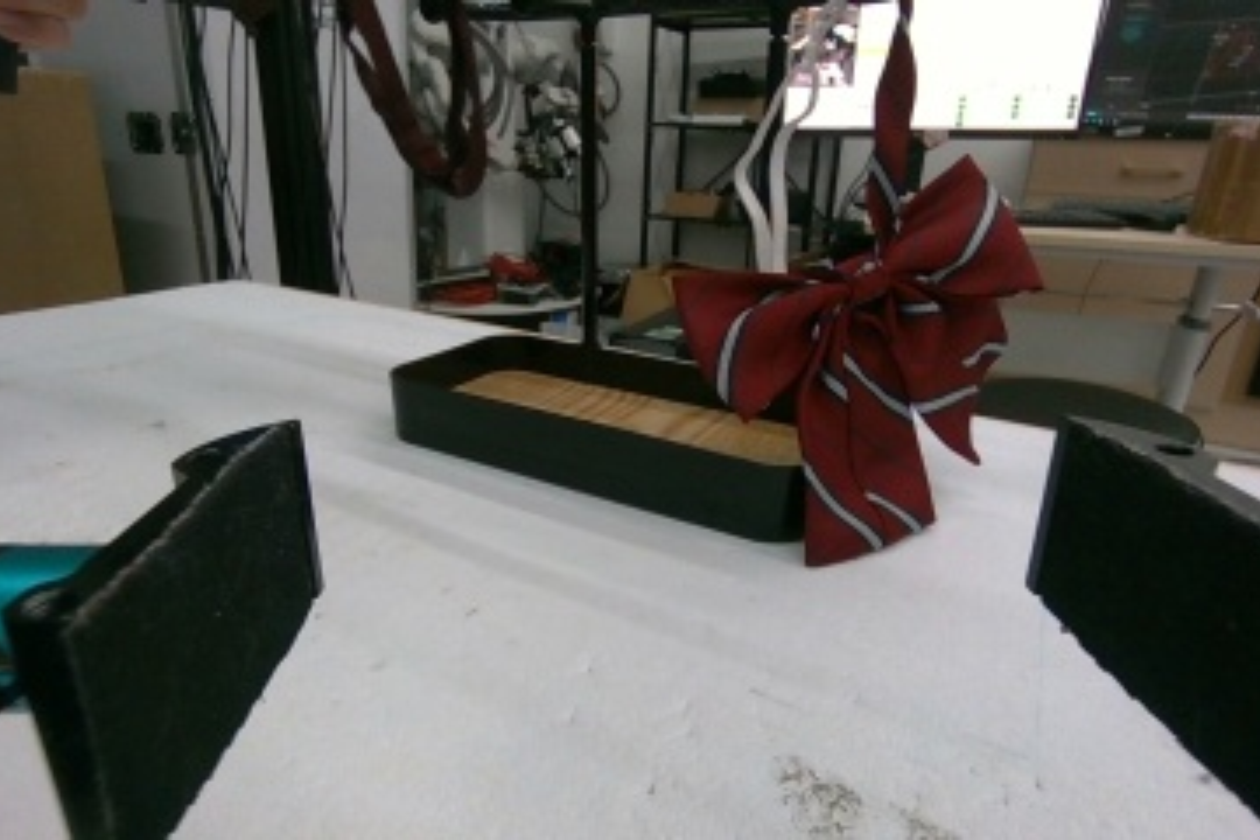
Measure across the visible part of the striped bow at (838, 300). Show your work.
Real span ≈ 12.5 cm
Opposite edges: (702, 367), (1011, 217)
Apparent span = √((1011 - 702)² + (367 - 217)²) = 343 px
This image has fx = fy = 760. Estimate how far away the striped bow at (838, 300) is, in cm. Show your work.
Distance from the camera = focal length · real span / apparent span = 760 · 12.5 / 343 = 27.7 cm
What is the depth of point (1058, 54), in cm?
145.1
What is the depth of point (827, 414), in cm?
26.3
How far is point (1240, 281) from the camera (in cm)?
179.9
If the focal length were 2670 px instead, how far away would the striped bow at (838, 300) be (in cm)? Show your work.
Distance from the camera = focal length · real span / apparent span = 2670 · 12.5 / 343 = 97.3 cm
